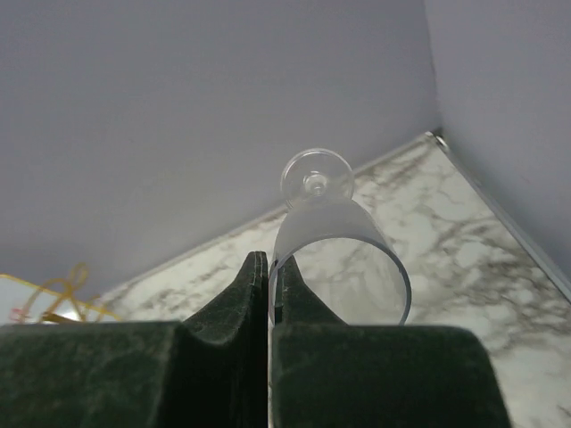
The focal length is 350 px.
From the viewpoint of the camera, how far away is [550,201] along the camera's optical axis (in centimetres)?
49.3

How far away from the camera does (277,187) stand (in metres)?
0.79

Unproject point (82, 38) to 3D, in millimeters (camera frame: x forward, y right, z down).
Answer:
(478, -285, -246)

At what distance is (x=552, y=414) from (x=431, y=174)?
429mm

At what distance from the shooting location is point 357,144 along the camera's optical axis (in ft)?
2.46

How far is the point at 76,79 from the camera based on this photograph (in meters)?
0.52

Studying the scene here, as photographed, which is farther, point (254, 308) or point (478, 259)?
point (478, 259)

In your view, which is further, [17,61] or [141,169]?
[141,169]

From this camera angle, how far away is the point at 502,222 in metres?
0.59

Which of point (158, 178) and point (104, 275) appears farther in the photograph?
point (104, 275)

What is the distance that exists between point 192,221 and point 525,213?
0.65m

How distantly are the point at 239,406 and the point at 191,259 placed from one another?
2.701 ft

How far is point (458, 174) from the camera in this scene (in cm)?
67.5

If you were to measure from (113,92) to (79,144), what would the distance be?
0.395 ft

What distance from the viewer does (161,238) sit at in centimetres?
82.0

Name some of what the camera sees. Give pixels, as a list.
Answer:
- wine glass (337,236)

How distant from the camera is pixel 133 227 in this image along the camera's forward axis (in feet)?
2.53

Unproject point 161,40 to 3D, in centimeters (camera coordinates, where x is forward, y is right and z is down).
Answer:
(50.9, -18.5, -25.9)
